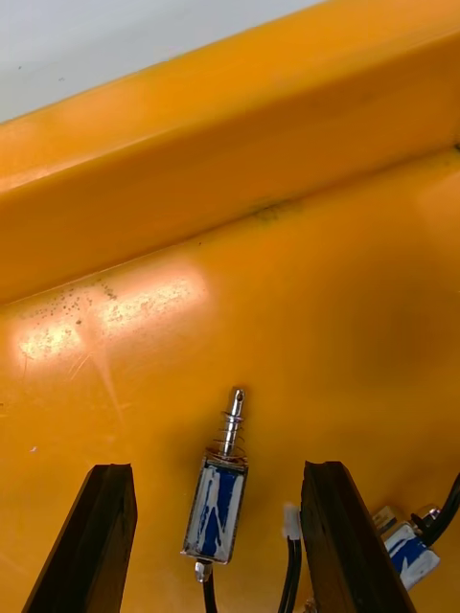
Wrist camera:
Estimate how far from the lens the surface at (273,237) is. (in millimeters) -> 135 millimeters
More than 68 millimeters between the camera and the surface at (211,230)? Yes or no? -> Yes
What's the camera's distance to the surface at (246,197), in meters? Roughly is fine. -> 0.12 meters
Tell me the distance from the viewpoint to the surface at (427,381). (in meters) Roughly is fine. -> 0.13 meters
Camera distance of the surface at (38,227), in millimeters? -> 90 millimeters
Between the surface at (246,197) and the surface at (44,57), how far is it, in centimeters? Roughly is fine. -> 10 centimeters
